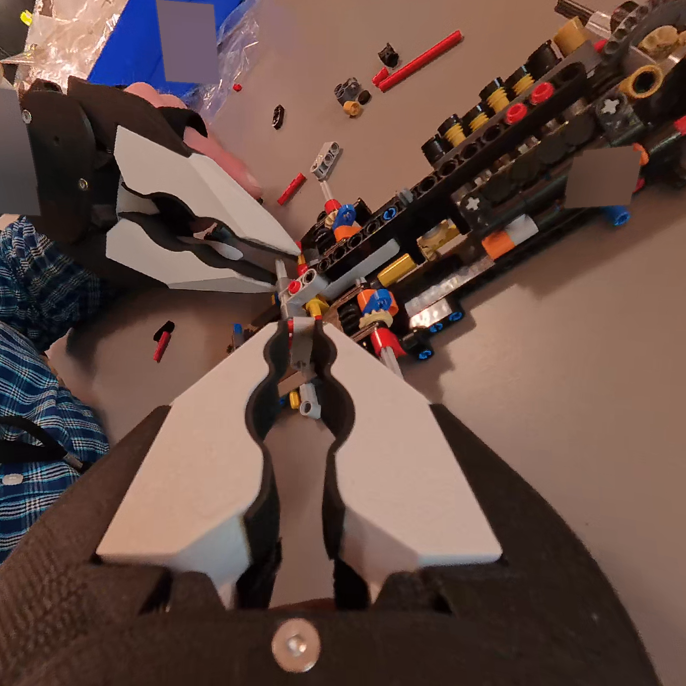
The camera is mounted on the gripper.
Q: Please determine how far apart the spot at pixel (12, 312) and the spot at pixel (30, 294) are. Give it in inches.
A: Approximately 0.9 inches.
Q: From where this photo was taken, how far away is the spot at pixel (226, 653), in inches?
A: Approximately 1.8 inches.
Q: The spot at pixel (75, 315) or the spot at pixel (227, 523): which one is farther away from the camera?
A: The spot at pixel (75, 315).
